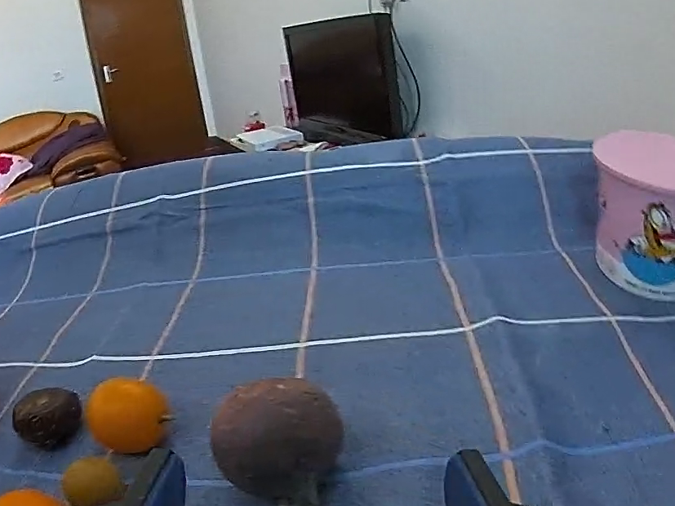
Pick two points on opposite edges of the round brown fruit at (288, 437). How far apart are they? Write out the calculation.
Actual size ≈ 4.8 cm
Edge pixels: (249, 495), (321, 389)
Size in pixels = √((321 - 249)² + (495 - 389)²) = 128 px
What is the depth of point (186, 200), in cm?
39.6
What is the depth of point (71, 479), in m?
0.18
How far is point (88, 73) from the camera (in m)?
3.50
